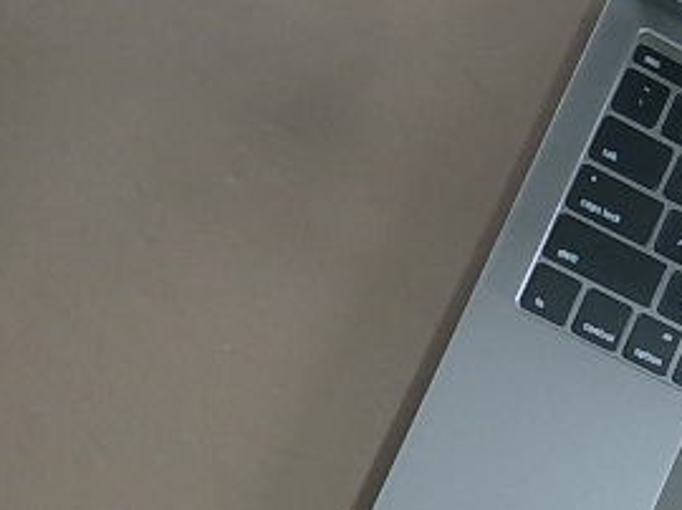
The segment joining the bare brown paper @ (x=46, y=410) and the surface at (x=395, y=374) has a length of 10.8 cm.
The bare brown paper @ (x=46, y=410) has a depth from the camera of 36.9 cm.
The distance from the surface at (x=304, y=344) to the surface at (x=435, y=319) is 4.4 cm.
